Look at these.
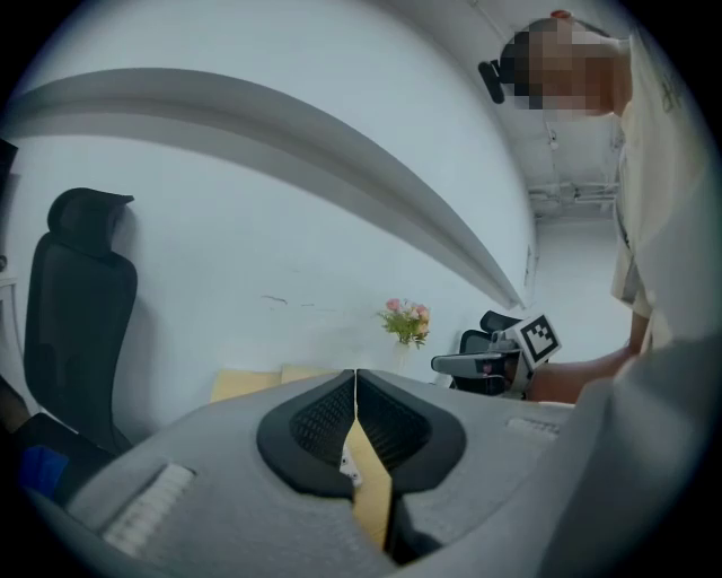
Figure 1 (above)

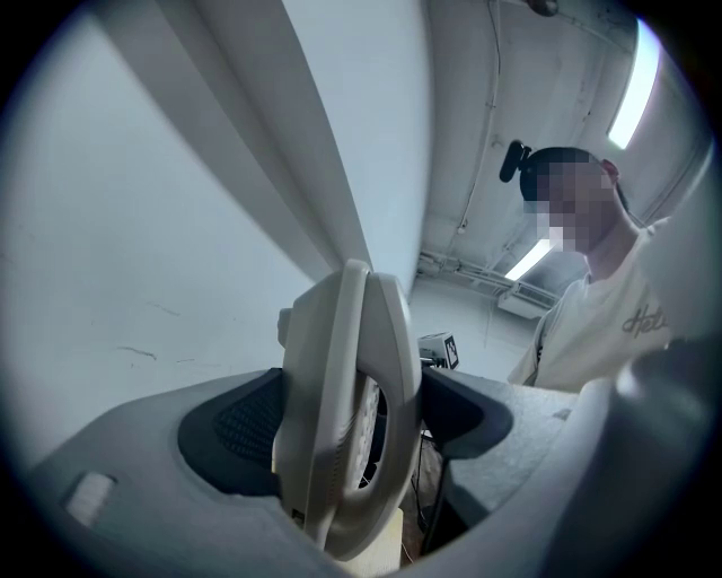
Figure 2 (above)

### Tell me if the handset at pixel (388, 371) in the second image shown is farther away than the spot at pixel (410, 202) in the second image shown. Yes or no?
No.

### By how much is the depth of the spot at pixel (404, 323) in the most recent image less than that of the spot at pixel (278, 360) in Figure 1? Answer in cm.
43.1 cm.

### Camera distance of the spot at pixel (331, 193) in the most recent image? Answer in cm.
39.7 cm.

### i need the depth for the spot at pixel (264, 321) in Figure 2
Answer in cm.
45.6 cm.

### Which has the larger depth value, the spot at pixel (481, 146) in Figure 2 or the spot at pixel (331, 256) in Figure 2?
The spot at pixel (481, 146) in Figure 2.

